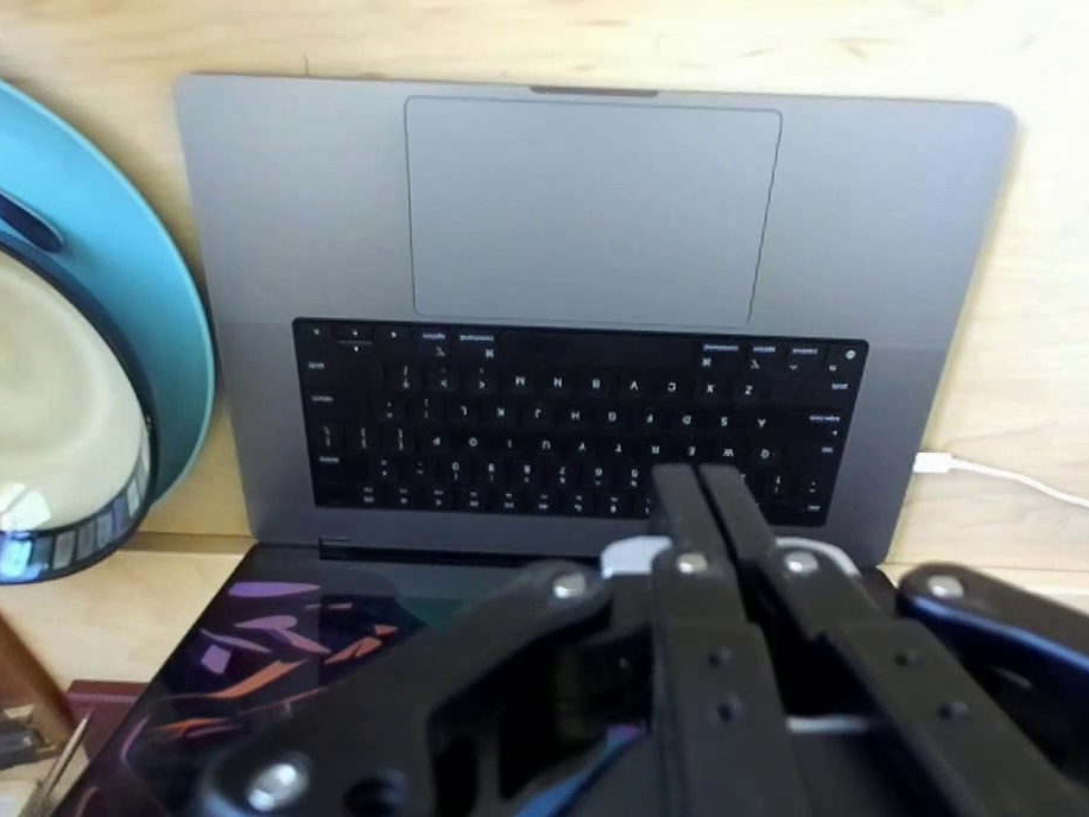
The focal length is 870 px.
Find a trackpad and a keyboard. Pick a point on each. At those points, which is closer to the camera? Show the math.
Trackpad: pixel (588, 203), depth: about 38.9 cm
Keyboard: pixel (472, 419), depth: about 44.5 cm
Compare the depths: 38.9 < 44.5
Closer to the camera: trackpad
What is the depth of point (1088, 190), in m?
0.392
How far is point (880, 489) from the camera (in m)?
0.464
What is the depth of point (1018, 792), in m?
0.075
